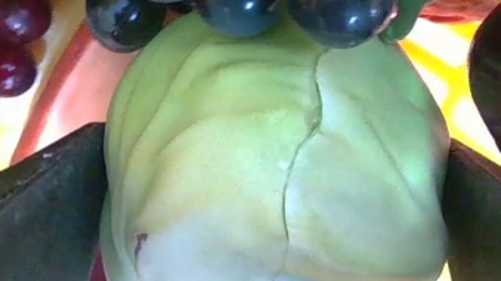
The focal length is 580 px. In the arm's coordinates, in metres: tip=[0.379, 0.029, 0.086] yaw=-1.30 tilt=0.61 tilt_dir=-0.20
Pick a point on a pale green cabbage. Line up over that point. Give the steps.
Pale green cabbage: pixel (272, 235)
Where the gripper would land: (270, 142)
Offset right in the image ≈ -0.015 m
Offset up in the image ≈ 0.007 m (measured parallel to the ground, though from here the point appears below the landing spot)
Image right, in the arm's axes = (cos(yaw), sin(yaw)) = (cos(-1.30), sin(-1.30)) = (0.267, -0.964)
Image up, in the arm's axes = (-sin(yaw), cos(yaw)) = (0.964, 0.267)
Move = offset right × image right + offset up × image up = -0.015 × (0.267, -0.964) + 0.007 × (0.964, 0.267) = (0.003, 0.016) m
Target = tip + move = (0.379, 0.029) + (0.003, 0.016) = (0.382, 0.045) m
Distance to move = √(0.003² + 0.016²) = 0.016 m
Lined up before moving (within 0.02 m)? 0.016 < 0.02, so yes
